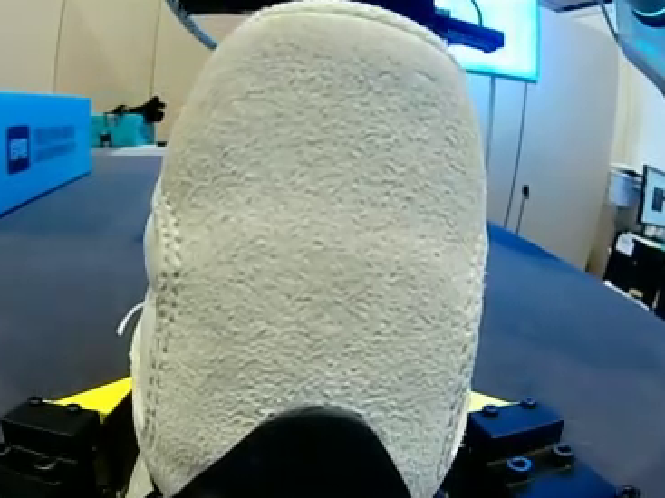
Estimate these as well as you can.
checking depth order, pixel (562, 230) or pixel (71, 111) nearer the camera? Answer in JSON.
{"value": "pixel (71, 111)"}
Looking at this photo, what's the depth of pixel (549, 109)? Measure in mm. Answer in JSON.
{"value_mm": 2130}
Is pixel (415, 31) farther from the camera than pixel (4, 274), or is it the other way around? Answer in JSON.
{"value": "pixel (4, 274)"}
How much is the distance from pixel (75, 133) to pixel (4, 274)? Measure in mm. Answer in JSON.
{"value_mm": 405}
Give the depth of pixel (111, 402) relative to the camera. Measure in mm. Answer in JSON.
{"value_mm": 74}
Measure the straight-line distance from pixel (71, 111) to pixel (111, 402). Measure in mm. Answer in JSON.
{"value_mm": 582}
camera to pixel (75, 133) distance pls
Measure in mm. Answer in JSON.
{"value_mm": 493}
